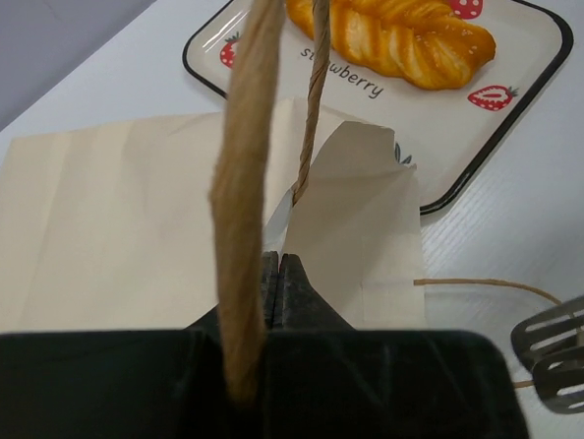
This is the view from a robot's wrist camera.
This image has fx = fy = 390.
Could you figure out which of the spot at pixel [67, 91] and the spot at pixel [448, 270] is farther away?
The spot at pixel [67, 91].

quick q: the spot at pixel [493, 271] farther from cam than the spot at pixel [463, 12]? (Y/N)
N.

Estimate the camera's range to the spot at pixel [99, 243].
About 41.5cm.

What distance is the spot at pixel [125, 278] from the camera at?
About 39.1cm.

What's the camera's distance to the spot at pixel [163, 239]?
About 39.4cm.

